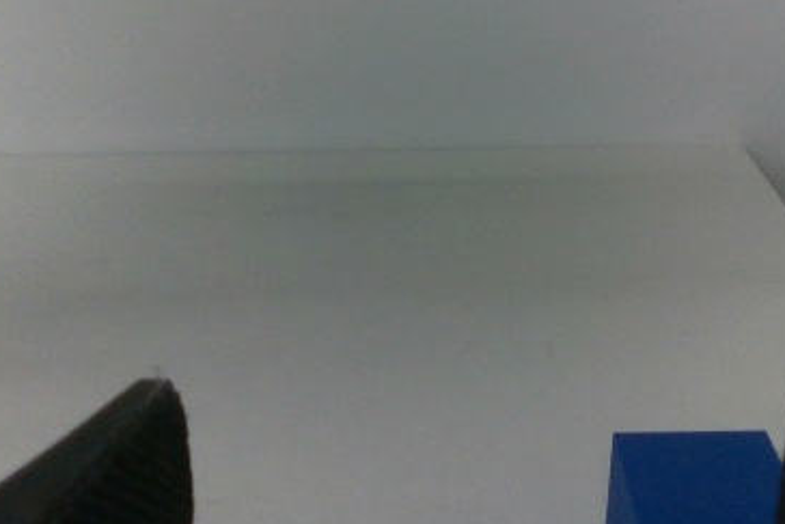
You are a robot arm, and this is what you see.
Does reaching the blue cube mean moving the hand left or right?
right

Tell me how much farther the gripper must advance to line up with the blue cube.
14.5 centimetres

